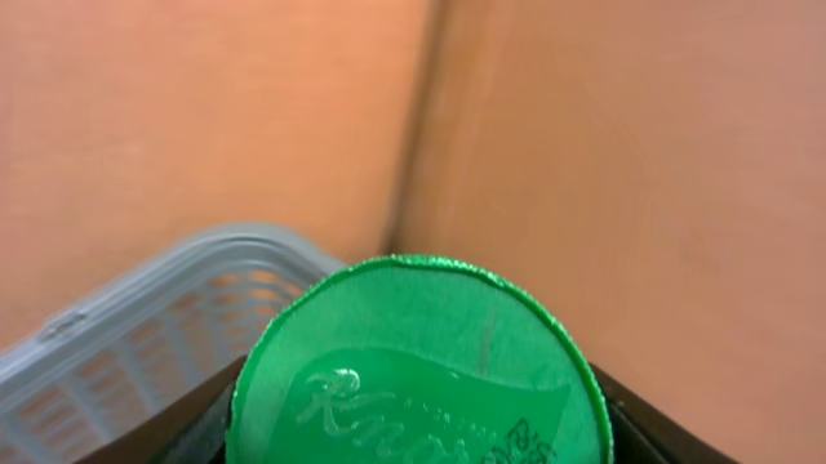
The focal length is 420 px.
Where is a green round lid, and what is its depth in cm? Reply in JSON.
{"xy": [414, 367], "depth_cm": 7.5}
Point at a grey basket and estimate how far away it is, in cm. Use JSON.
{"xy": [145, 340], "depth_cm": 32.1}
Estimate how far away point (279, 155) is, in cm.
47.3
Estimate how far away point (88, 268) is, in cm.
36.9
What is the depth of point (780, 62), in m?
0.356
